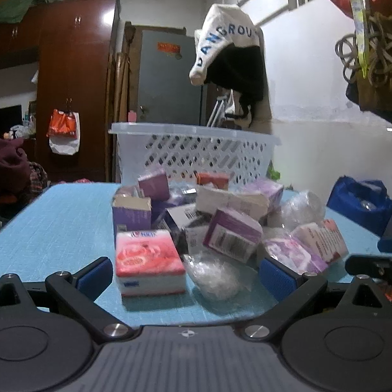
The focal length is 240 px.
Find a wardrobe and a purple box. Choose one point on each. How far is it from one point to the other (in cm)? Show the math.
Wardrobe: pixel (74, 83), depth ≈ 201.0 cm
Purple box: pixel (232, 232), depth ≈ 18.7 cm
Offset in the image plane ≈ 171.0 cm
Depth offset = 201.0 - 18.7 = 182.3 cm
Distance = √(offset in the image plane² + depth offset²) = √(171.0² + 182.3²) = 249.9 cm
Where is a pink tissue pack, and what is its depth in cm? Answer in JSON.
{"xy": [149, 266], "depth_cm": 17.2}
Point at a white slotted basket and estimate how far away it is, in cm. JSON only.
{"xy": [195, 152], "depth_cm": 35.2}
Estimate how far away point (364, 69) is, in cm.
39.7
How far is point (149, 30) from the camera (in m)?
2.232
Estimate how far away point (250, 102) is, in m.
1.385
